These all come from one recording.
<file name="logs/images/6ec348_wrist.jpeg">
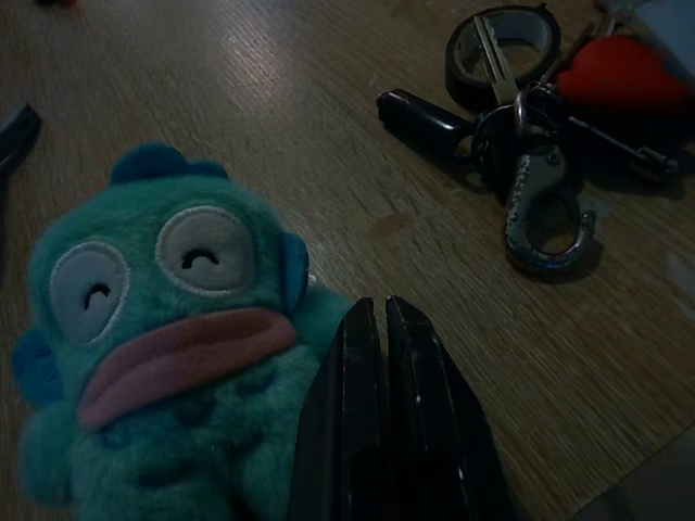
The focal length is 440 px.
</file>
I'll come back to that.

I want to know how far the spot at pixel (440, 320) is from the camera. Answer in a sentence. It's roughly 13.4 cm from the lens.
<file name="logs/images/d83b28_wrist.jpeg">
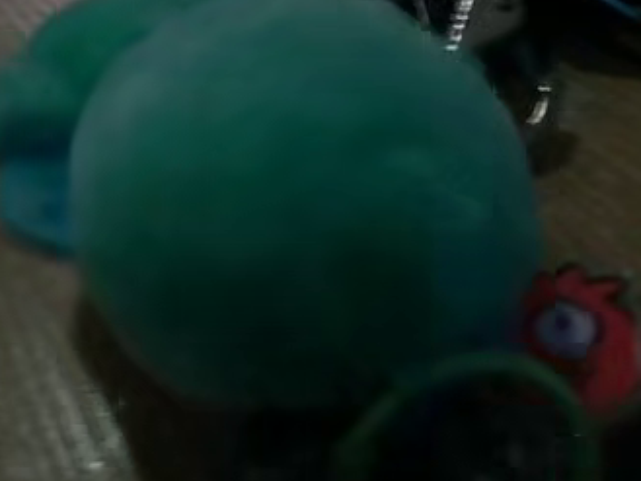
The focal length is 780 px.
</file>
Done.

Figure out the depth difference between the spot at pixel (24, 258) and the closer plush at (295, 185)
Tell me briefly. Just about 6.1 cm.
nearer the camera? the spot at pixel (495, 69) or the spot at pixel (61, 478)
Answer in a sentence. Pretty sure it's the spot at pixel (61, 478).
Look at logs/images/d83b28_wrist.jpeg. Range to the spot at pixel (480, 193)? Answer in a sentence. The spot at pixel (480, 193) sits about 9.4 cm away.
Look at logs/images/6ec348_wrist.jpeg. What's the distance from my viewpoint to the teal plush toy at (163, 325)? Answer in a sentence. The teal plush toy at (163, 325) sits about 9.6 cm away.
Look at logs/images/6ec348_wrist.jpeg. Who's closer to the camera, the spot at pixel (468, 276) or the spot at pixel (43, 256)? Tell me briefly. Closer: the spot at pixel (43, 256)
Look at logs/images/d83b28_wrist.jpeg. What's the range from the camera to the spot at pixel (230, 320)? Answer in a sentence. I'd say 8.8 cm.
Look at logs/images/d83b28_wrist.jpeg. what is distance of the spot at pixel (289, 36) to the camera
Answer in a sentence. The spot at pixel (289, 36) sits about 9.5 cm away.
